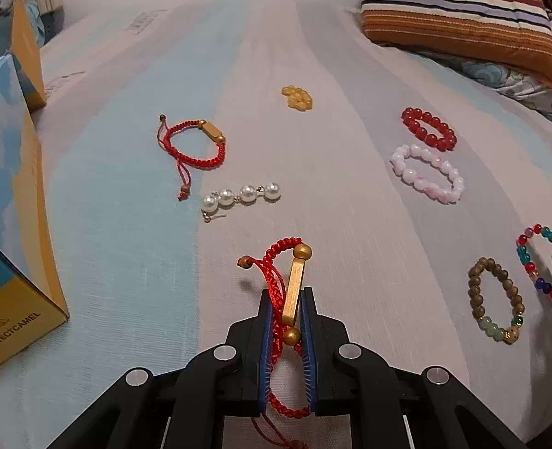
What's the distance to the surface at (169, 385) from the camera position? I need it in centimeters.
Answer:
~7 cm
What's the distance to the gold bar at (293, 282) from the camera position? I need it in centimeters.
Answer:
~12 cm
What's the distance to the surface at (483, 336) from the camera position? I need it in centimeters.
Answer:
~13 cm
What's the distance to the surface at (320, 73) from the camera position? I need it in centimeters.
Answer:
~39 cm
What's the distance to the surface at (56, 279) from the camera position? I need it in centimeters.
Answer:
~14 cm
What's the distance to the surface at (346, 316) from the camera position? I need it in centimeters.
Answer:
~14 cm
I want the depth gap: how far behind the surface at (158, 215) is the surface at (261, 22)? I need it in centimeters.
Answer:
~49 cm
